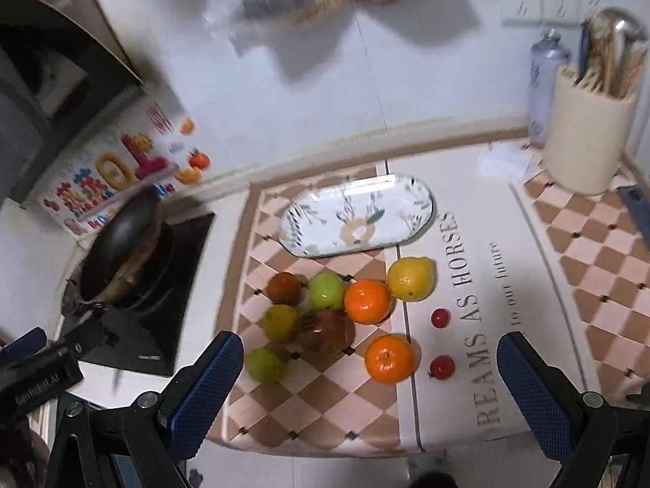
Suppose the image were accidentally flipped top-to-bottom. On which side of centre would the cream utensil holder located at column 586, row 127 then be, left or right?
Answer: Right
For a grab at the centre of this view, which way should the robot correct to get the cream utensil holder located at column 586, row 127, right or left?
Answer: Right
